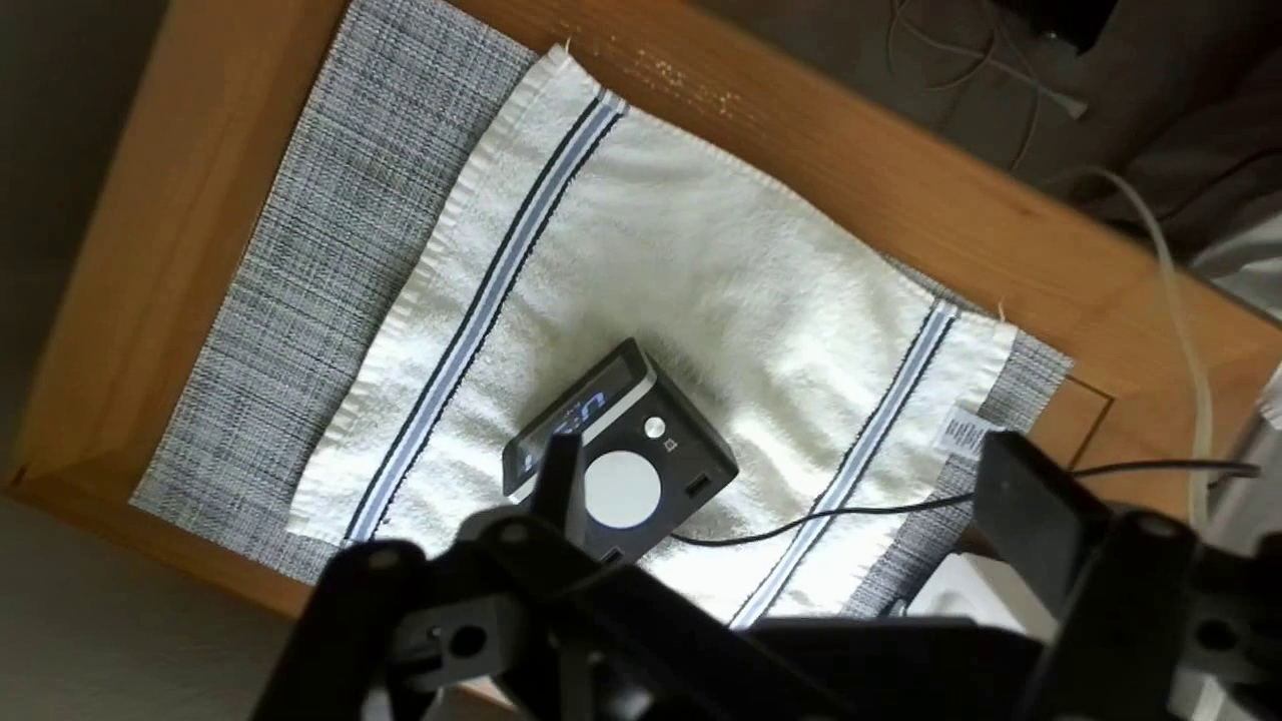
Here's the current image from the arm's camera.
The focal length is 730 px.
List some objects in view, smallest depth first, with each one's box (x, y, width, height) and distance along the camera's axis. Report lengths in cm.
- black digital alarm clock: [503, 338, 235, 224]; 35.9 cm
- gray woven placemat: [131, 0, 938, 614]; 39.0 cm
- white striped towel: [289, 47, 728, 580]; 39.9 cm
- white cable: [1053, 166, 160, 365]; 42.9 cm

